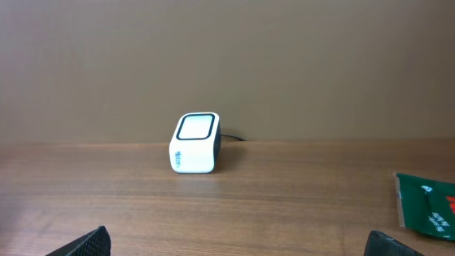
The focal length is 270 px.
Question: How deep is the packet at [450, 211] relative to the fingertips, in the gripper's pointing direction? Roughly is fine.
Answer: Still 21 cm.

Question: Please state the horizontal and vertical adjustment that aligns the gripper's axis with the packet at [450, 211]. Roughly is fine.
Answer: Move 28 cm right and 15 cm down.

